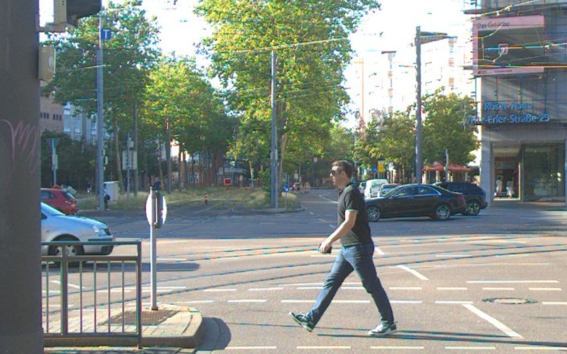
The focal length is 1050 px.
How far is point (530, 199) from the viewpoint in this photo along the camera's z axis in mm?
71411

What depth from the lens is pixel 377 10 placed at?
74.2 m

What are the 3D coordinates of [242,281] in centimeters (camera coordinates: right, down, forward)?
(-67, 164, 1746)

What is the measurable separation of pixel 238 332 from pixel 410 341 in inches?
74.7

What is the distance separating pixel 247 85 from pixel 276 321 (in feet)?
219

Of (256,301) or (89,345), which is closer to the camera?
(89,345)

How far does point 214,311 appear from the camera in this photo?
511 inches

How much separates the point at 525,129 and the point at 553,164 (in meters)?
9.43

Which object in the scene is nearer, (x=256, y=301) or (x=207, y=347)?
(x=207, y=347)

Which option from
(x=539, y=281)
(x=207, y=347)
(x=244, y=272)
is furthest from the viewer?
(x=244, y=272)

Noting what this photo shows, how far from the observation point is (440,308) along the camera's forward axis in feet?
43.4

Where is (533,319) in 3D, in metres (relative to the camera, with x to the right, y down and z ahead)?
(2.91, 1.59, 12.10)

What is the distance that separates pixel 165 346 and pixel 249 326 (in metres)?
1.65

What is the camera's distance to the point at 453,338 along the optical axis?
10.6 m

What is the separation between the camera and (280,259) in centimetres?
2209

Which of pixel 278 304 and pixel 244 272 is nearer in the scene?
pixel 278 304

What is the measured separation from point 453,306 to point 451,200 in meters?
31.7

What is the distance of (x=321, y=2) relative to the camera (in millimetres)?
66201

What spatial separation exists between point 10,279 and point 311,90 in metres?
69.6

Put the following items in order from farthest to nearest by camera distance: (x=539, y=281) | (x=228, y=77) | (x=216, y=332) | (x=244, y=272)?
(x=228, y=77), (x=244, y=272), (x=539, y=281), (x=216, y=332)

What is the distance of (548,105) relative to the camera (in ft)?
204

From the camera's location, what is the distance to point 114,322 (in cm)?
1107

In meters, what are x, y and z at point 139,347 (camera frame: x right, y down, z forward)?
(-1.34, 1.53, 10.06)
